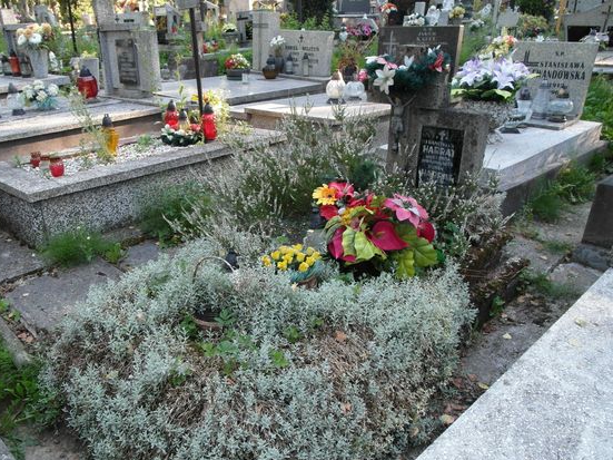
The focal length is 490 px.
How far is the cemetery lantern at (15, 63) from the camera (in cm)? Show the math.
Edges: (12, 53), (18, 76)
True span ≈ 29.2 cm
Span in the image = √((18 - 12)² + (76 - 53)²) = 24 px
Depth = focal length · true span / span in the image = 490 · 29.2 / 24 = 596.2 cm
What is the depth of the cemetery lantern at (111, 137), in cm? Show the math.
Edges: (105, 113), (115, 155)
True span ≈ 31.2 cm
Span in the image = √((115 - 105)² + (155 - 113)²) = 43 px
Depth = focal length · true span / span in the image = 490 · 31.2 / 43 = 355.5 cm
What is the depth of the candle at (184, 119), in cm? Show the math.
Edges: (181, 109), (185, 131)
True span ≈ 18.0 cm
Span in the image = √((185 - 181)² + (131 - 109)²) = 22 px
Depth = focal length · true span / span in the image = 490 · 18.0 / 22 = 400.9 cm
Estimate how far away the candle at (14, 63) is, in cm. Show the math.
Edges: (12, 54), (17, 76)
True span ≈ 28.4 cm
Span in the image = √((17 - 12)² + (76 - 54)²) = 23 px
Depth = focal length · true span / span in the image = 490 · 28.4 / 23 = 605.0 cm
